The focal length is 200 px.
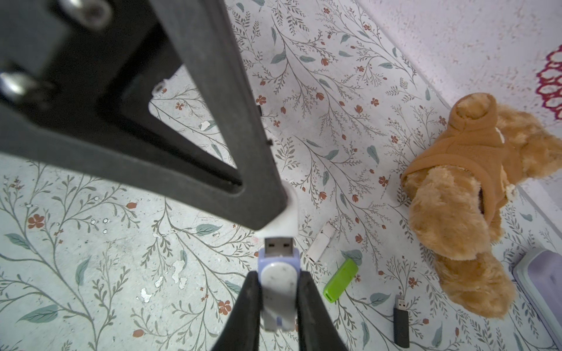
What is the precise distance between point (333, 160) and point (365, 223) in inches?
3.97

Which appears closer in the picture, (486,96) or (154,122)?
(154,122)

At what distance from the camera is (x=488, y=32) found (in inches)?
13.17

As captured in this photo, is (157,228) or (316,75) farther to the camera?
(316,75)

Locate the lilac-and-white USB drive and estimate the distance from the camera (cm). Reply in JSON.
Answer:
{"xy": [278, 288], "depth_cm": 8.5}

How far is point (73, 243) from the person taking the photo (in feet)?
0.738

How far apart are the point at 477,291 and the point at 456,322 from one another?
0.101 meters

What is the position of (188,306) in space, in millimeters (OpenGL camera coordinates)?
(-106, -147, -229)

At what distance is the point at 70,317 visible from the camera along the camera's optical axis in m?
0.208

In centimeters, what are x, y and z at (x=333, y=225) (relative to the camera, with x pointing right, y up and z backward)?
(8.0, -7.3, -28.7)

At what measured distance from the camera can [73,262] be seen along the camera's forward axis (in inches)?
8.68

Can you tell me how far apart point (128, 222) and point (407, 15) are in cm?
60.4

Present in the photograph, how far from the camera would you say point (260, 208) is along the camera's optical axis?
0.221 feet

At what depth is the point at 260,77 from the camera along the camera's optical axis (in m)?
0.334

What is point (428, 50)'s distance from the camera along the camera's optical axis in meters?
0.409

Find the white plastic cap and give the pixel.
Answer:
(289, 216)

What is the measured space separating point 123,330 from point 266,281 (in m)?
0.239

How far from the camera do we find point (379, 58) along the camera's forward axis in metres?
0.400

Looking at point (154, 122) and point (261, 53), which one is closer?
point (154, 122)
